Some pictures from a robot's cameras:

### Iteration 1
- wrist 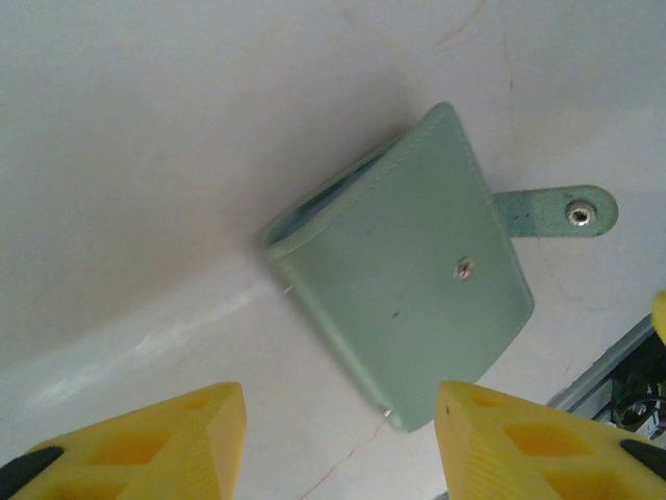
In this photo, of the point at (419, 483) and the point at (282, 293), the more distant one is the point at (419, 483).

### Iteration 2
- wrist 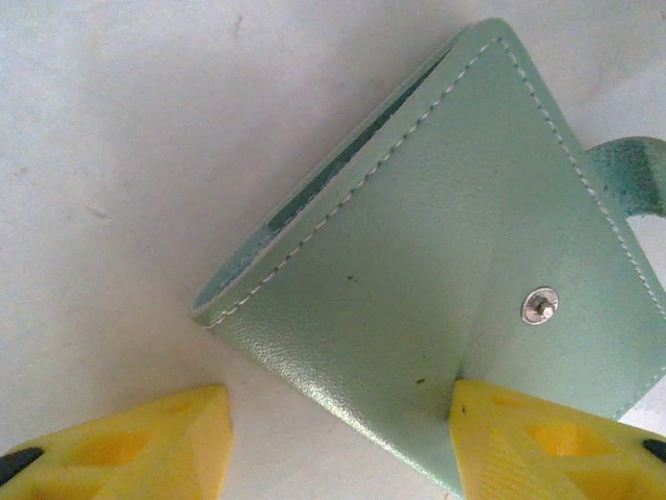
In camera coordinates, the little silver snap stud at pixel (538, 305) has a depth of 0.09 meters.
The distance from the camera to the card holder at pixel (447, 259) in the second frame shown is 0.08 meters.
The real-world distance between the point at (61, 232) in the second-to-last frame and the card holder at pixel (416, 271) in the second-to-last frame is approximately 0.10 meters.
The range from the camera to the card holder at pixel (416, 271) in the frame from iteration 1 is 0.14 meters.
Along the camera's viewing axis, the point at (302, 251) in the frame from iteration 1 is 0.12 meters out.
